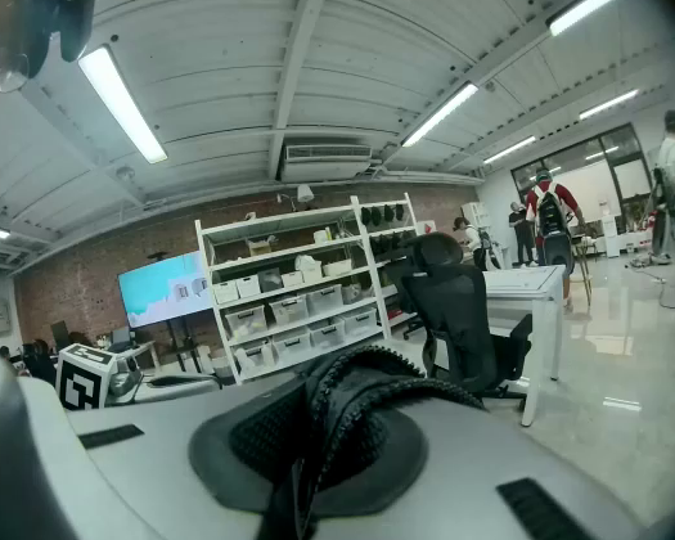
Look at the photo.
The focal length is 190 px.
1. Estimate the camera's range to the bright blue screen at (165, 288). Answer in m.
Roughly 1.93 meters from the viewpoint.
2. Camera distance of the spot at pixel (221, 255) (m)?
The camera is 2.50 meters from the spot at pixel (221, 255).
3. how far between the spot at pixel (358, 260) and the bright blue screen at (165, 288)
Answer in m.
Close to 2.90 meters.
4. whats closer to the camera the spot at pixel (358, 260) or the spot at pixel (202, 323)
The spot at pixel (202, 323), by the look of it.
5. Which object, the spot at pixel (259, 283) or the spot at pixel (247, 212), has more distance to the camera?
The spot at pixel (247, 212).
6. How much distance separates the camera from the spot at pixel (162, 243) (m)?
Looks like 2.18 meters.
7. Depth estimate for the spot at pixel (426, 199), please. Answer in m.
It's about 4.25 meters away.
